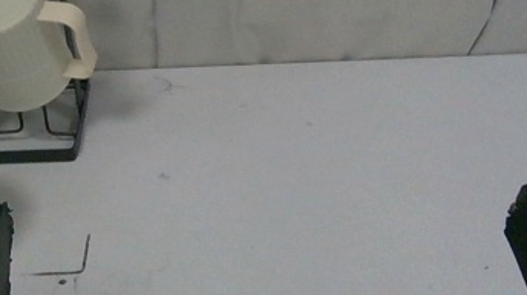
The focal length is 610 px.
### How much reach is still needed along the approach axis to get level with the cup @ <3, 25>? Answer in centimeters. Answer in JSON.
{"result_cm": 30.6}

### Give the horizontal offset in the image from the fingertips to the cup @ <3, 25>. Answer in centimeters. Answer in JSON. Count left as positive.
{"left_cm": 13.6}

